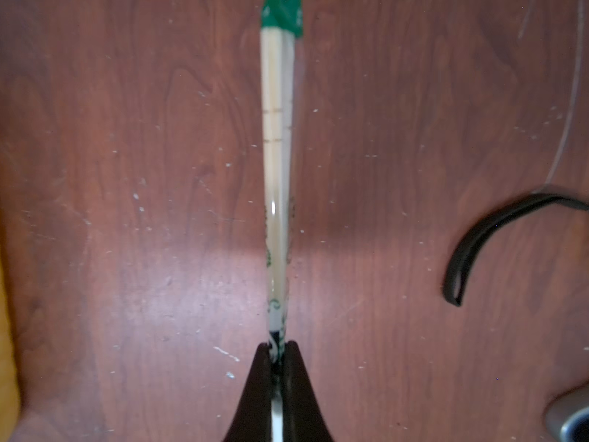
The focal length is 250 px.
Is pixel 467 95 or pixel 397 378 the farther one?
pixel 397 378

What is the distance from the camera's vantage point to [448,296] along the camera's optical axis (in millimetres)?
153

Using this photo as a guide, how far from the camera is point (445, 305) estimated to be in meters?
0.16

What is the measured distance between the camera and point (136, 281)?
14.4 centimetres

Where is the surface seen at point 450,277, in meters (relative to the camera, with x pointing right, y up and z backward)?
(0.092, -0.031, -0.152)

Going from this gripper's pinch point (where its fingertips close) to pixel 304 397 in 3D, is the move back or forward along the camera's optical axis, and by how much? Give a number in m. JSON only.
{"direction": "back", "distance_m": 0.027}

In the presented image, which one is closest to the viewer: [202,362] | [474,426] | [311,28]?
[311,28]

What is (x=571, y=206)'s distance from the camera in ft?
0.49

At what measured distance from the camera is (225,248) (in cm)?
14.4

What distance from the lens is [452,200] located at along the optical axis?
0.15 metres

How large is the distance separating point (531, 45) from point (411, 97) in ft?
0.22

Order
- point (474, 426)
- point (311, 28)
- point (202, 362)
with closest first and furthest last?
point (311, 28) → point (202, 362) → point (474, 426)

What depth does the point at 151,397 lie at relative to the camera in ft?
0.52

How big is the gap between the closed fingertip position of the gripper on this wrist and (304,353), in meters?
0.07

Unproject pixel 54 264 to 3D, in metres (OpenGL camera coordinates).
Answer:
(-0.141, -0.024, -0.139)

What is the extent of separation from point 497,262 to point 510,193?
0.04 metres

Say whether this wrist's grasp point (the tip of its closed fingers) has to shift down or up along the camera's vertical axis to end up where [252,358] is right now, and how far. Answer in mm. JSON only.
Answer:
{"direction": "down", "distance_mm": 32}

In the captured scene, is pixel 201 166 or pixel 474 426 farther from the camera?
pixel 474 426

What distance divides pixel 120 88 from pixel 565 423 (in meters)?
0.33

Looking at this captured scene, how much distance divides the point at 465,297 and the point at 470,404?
0.249 ft

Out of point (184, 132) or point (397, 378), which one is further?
point (397, 378)

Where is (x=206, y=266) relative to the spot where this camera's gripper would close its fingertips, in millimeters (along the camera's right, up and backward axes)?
(-49, 25, -49)

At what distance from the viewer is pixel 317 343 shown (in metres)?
0.16

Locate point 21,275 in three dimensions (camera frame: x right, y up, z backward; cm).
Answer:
(-16.0, -3.0, -13.8)

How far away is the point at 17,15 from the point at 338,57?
0.16m

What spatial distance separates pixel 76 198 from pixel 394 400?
0.754 ft

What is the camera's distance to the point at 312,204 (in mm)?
141
